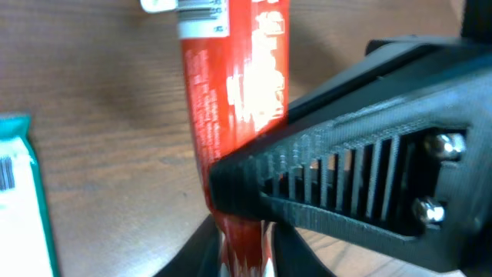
- what depth is the barcode seen at (x=8, y=181) at
- 8.4 inches.
- The barcode seen at (x=8, y=181) - right of the hand or not?
- No.
- What about the red packet, within 2 inches of the jaw tips?
- No.
